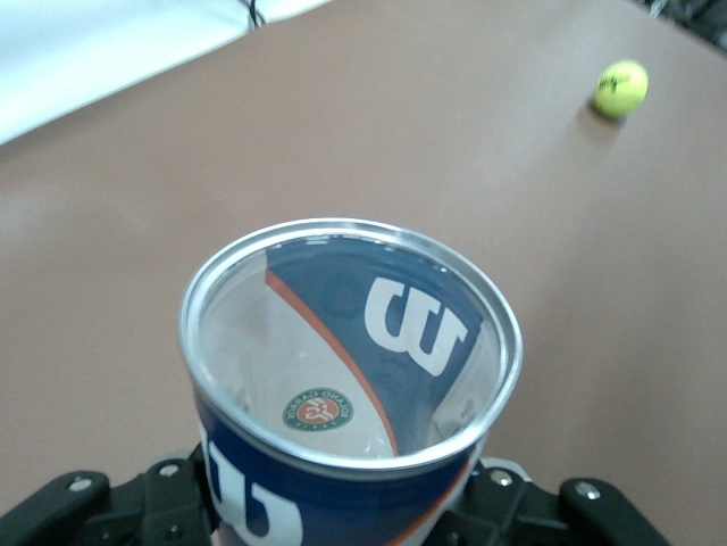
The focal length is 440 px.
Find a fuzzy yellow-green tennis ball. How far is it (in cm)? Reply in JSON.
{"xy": [621, 85], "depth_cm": 61.3}
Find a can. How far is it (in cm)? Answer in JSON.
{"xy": [352, 352], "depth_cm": 15.9}
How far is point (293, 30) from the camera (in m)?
0.580
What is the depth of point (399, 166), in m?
0.498
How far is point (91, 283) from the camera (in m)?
0.352
